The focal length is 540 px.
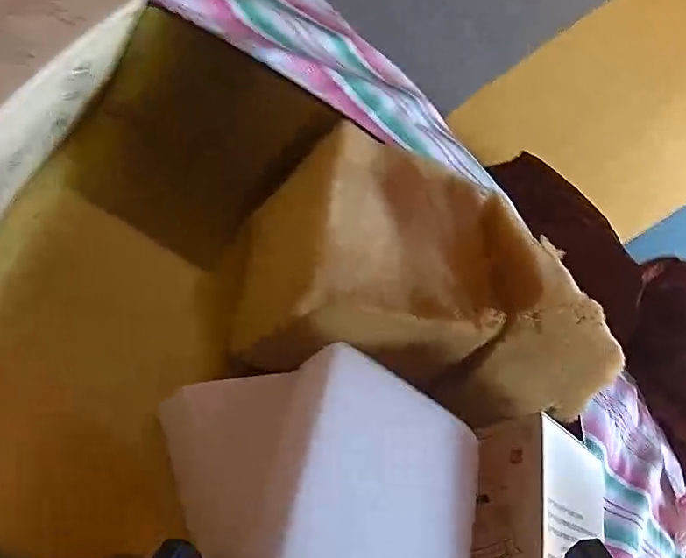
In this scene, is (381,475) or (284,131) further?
(284,131)

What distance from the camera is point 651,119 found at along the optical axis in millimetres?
790

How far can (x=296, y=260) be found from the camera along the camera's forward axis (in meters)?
0.15

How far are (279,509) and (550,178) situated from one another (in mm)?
583

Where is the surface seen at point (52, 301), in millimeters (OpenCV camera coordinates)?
(-86, 3, 143)

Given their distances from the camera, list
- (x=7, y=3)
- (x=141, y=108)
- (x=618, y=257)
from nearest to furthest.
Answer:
(x=7, y=3) < (x=141, y=108) < (x=618, y=257)

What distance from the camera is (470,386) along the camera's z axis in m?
0.18

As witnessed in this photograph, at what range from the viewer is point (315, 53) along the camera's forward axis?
0.32 m

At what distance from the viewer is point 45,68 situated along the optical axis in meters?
0.11

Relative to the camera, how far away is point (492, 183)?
1.305 ft

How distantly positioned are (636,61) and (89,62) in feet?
2.90

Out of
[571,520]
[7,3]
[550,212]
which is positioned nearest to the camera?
[7,3]

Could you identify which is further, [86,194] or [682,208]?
[682,208]

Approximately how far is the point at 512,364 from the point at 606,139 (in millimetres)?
805

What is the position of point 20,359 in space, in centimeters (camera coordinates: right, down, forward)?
(-8.9, 1.8, 12.8)

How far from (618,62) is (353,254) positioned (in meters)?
0.84

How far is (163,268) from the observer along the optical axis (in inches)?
6.90

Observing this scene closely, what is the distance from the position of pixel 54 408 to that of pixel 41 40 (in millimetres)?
100

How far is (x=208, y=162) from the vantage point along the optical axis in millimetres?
210

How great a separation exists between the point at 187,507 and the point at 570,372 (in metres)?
0.14

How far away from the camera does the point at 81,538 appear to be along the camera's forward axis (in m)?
0.12

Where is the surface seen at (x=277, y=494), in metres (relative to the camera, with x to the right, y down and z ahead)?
(-0.015, 0.046, 0.109)

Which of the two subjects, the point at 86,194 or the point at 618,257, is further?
the point at 618,257
